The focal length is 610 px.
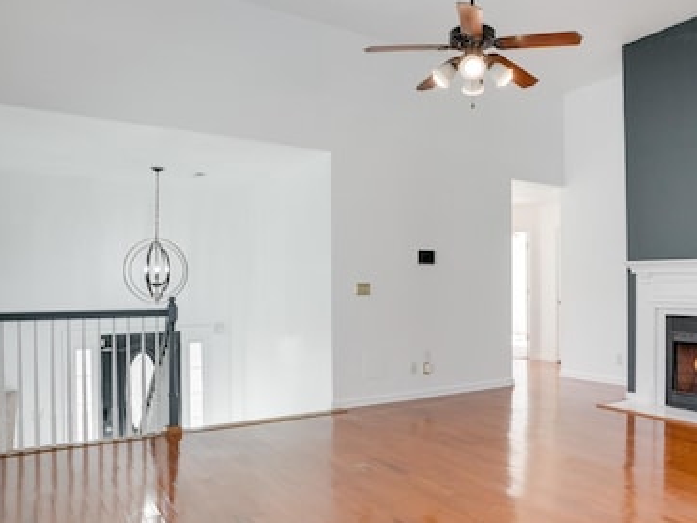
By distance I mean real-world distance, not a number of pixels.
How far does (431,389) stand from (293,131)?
9.59ft

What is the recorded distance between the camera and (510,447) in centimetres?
432

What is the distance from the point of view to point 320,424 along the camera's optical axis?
523 cm

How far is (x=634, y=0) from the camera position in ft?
16.4

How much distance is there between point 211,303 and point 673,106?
6215 mm

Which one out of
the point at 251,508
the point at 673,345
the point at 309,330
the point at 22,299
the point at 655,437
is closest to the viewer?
the point at 251,508

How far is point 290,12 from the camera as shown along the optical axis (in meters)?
5.61

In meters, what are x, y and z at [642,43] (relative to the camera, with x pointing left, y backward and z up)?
(-2.86, -5.70, 2.12)

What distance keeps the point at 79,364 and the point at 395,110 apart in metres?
5.37

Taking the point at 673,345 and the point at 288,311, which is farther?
the point at 288,311

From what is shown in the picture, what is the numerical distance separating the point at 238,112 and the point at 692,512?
176 inches

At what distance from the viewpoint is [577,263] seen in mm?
7126

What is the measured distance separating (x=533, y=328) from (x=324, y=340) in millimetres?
4528

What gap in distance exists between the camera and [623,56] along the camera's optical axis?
5997 millimetres

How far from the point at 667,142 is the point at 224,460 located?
469 centimetres

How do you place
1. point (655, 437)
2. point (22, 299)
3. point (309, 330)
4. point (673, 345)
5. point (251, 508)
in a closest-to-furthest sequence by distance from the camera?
point (251, 508) → point (655, 437) → point (673, 345) → point (309, 330) → point (22, 299)

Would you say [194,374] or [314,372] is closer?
[314,372]

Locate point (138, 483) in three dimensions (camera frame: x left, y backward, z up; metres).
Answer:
(1.23, -3.79, -1.33)

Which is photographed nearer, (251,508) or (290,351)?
(251,508)

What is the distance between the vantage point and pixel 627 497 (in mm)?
3234

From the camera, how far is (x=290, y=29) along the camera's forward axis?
223 inches

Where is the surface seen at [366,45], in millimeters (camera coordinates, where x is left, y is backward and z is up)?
(-200, -6002, 2086)

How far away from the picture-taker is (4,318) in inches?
178
